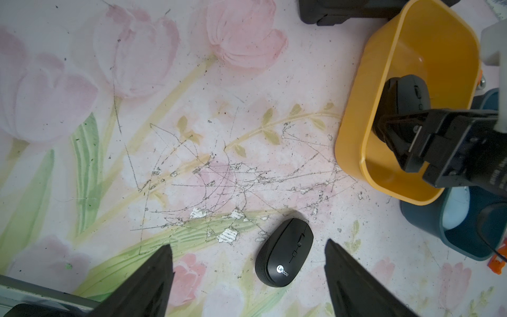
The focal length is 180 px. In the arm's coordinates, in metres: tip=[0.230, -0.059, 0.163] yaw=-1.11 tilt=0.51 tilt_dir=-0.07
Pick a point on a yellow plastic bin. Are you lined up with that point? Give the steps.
Yellow plastic bin: pixel (425, 44)
Where the gripper would land: (220, 190)
Offset right in the picture: about 0.323 m
Offset up in the picture: about 0.208 m
Picture right, in the arm's axes = (cos(yaw), sin(yaw)) = (cos(-1.11), sin(-1.11)) = (0.445, -0.896)
Picture up, in the arm's axes = (-sin(yaw), cos(yaw)) = (0.896, 0.445)
Move = offset right * picture right + offset up * picture up = 0.323 * (0.445, -0.896) + 0.208 * (0.896, 0.445) = (0.330, -0.197) m
Goal = tip + move = (0.230, -0.059) + (0.330, -0.197) = (0.560, -0.256) m
Distance to move = sqrt(0.330^2 + (-0.197)^2) = 0.384 m
Lined up (within 0.02 m)? 0.384 >= 0.02, so no
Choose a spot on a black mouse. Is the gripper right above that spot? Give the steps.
Black mouse: pixel (284, 251)
Where the gripper would land: (220, 190)
Offset right in the picture: about 0.082 m
Offset up in the picture: about -0.076 m
Picture right, in the arm's axes = (cos(yaw), sin(yaw)) = (cos(-1.11), sin(-1.11)) = (0.445, -0.896)
Picture up, in the arm's axes = (-sin(yaw), cos(yaw)) = (0.896, 0.445)
Move = offset right * picture right + offset up * picture up = 0.082 * (0.445, -0.896) + (-0.076) * (0.896, 0.445) = (-0.032, -0.107) m
Goal = tip + move = (0.230, -0.059) + (-0.032, -0.107) = (0.198, -0.166) m
Distance to move = sqrt((-0.032)^2 + (-0.107)^2) = 0.112 m
Lined up (within 0.02 m)? 0.112 >= 0.02, so no
